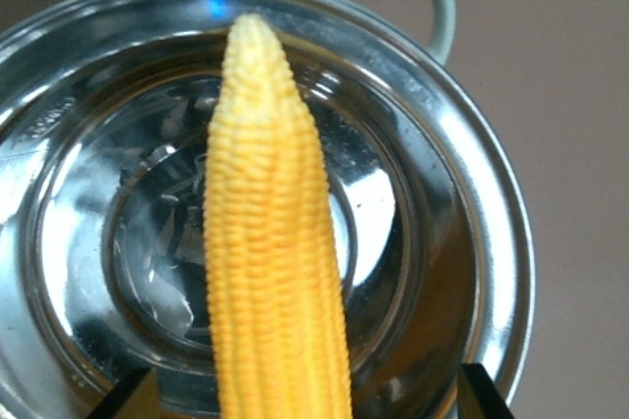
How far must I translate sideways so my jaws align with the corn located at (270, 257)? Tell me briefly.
Approximately 1.3 centimetres left.

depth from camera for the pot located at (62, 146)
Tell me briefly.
About 21.2 centimetres from the camera.

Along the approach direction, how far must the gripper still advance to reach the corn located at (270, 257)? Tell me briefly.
The corn located at (270, 257) is 0.7 centimetres ahead.

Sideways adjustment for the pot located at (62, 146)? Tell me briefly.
About 10.6 centimetres left.

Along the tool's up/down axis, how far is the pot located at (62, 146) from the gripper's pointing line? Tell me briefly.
7.1 centimetres up.

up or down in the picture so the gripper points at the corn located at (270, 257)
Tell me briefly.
The gripper should go up.

